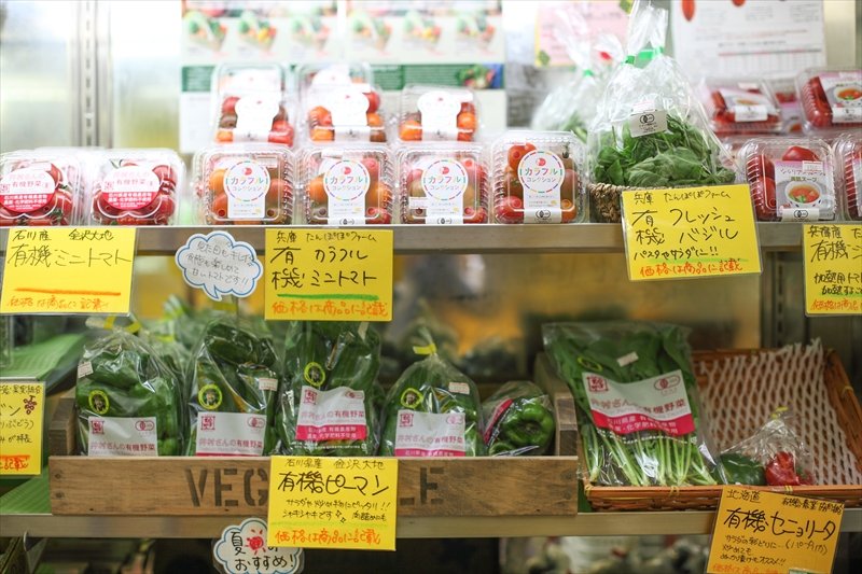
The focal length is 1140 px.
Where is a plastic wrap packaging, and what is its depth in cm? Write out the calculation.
Position in the image: (635, 402)
Opposite edges: (585, 324), (686, 484)
Apparent size = sqrt((686 - 585)^2 + (484 - 324)^2) = 189 px
Physical size: about 22.1 cm
Depth = focal length * physical size / apparent size = 1140 * 22.1 / 189 = 133.3 cm
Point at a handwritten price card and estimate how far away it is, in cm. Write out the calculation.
Position in the image: (690, 233)
Opposite edges: (624, 233), (756, 233)
Apparent size = 756 - 624 = 132 px
Physical size: about 13.5 cm
Depth = focal length * physical size / apparent size = 1140 * 13.5 / 132 = 116.6 cm
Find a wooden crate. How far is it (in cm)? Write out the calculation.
Position in the image: (251, 478)
Opposite edges: (53, 478), (574, 478)
Apparent size = 574 - 53 = 521 px
Physical size: about 54.5 cm
Depth = focal length * physical size / apparent size = 1140 * 54.5 / 521 = 119.3 cm
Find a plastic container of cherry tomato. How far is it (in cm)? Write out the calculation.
Position in the image: (245, 184)
Opposite edges: (194, 180), (292, 187)
Apparent size = sqrt((292 - 194)^2 + (187 - 180)^2) = 98 px
Physical size: about 10.5 cm
Depth = focal length * physical size / apparent size = 1140 * 10.5 / 98 = 122.1 cm
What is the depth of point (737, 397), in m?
1.43
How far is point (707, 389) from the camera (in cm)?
142.9
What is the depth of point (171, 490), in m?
1.19
